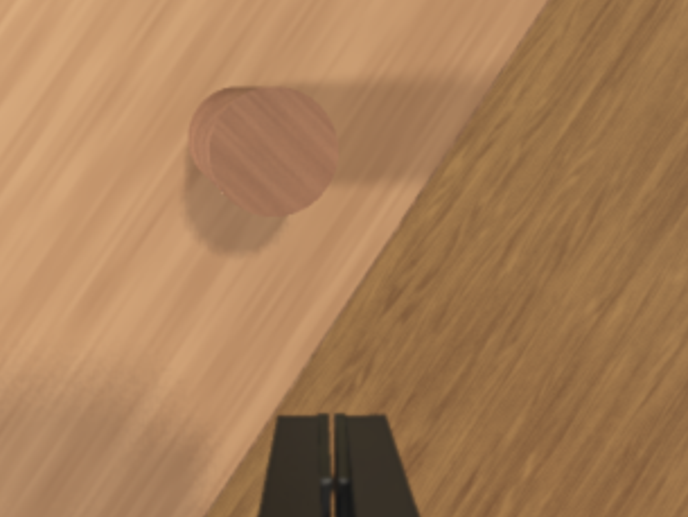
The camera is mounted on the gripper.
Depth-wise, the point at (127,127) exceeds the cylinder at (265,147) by 0.066 metres.
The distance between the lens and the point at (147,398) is 0.357 metres.
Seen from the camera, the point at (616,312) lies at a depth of 1.403 metres.
